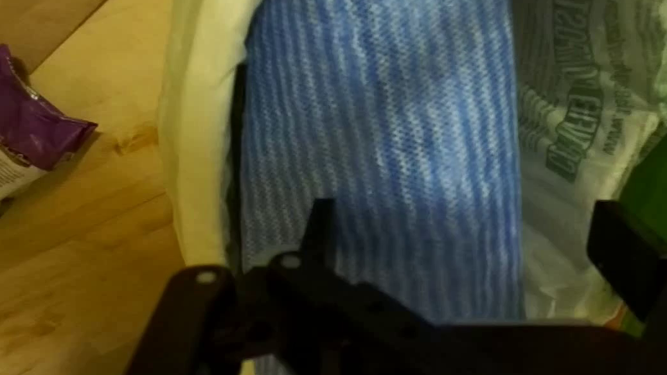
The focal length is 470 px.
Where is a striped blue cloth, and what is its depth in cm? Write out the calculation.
Location: (382, 116)
Edge pixels: (243, 131), (515, 123)
Apparent size = √((515 − 243)² + (131 − 123)²) = 272 px
Physical size ≈ 9.2 cm
Depth = focal length × physical size ÷ apparent size = 470 × 9.2 ÷ 272 = 15.9 cm
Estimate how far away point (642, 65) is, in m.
0.193
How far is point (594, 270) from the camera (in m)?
0.232
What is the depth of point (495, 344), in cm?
9.0
